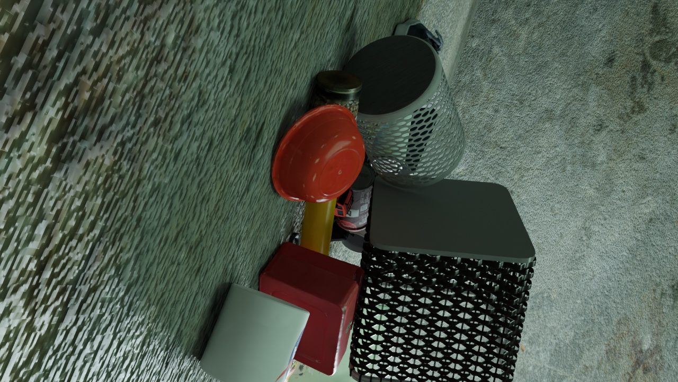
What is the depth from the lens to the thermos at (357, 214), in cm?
106.7
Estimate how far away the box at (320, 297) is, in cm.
66.8
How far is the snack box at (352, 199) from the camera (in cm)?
87.9
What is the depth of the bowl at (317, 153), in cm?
56.6
